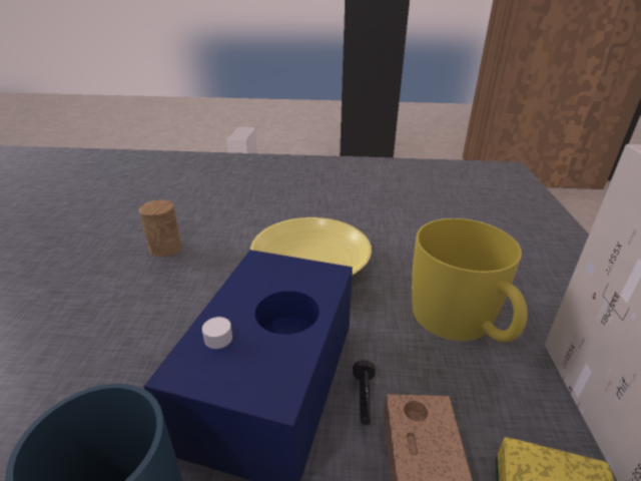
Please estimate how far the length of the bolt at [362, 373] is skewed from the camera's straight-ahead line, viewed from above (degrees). 4
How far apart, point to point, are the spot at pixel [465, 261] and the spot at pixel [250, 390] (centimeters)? 27.3
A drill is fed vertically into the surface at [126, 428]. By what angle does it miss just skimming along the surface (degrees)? 0
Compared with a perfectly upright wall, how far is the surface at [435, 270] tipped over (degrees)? 1
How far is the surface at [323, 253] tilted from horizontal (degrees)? 0
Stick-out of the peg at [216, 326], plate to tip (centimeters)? 1.1
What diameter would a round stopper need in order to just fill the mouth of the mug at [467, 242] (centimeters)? 8.7
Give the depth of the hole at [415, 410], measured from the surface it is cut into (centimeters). 1.2
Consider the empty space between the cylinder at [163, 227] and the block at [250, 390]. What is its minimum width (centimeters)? 15.0
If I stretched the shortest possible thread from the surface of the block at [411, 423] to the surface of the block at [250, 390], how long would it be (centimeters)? 4.6
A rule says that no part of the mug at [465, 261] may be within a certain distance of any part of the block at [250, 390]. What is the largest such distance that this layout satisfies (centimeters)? 6.2
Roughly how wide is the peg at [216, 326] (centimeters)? 1.9
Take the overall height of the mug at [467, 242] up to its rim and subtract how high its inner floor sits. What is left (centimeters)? 7.9
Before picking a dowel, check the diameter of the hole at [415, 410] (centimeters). 1.7
